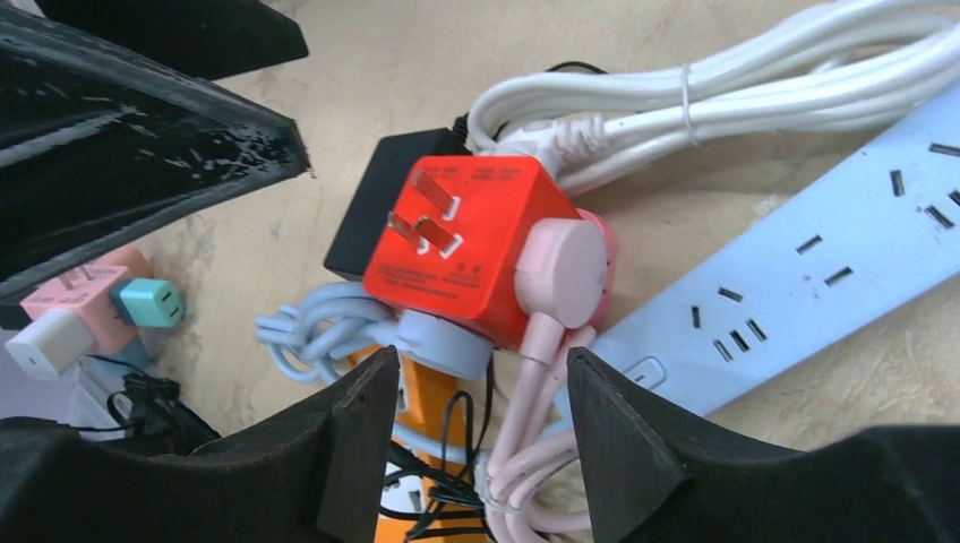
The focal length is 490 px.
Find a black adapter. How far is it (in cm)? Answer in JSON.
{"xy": [401, 149], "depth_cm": 22.5}
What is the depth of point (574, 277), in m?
0.16
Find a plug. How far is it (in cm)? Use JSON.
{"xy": [145, 299], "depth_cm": 42.4}
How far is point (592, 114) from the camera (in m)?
0.20
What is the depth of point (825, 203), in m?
0.15
